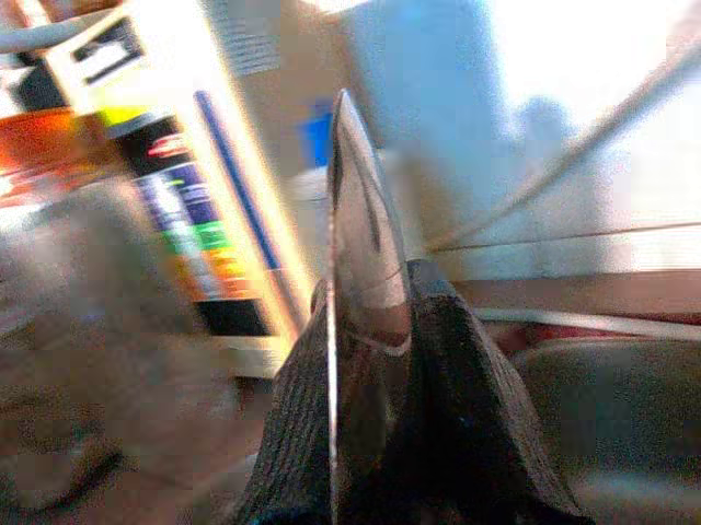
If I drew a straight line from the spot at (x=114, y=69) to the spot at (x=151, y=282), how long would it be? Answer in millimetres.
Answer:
approximately 134mm
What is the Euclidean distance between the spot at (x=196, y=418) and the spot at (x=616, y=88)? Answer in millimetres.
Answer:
approximately 392mm
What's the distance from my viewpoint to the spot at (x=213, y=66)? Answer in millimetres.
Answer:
approximately 238mm
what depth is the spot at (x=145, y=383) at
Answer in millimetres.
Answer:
approximately 330mm
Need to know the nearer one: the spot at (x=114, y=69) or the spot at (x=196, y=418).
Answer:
the spot at (x=114, y=69)
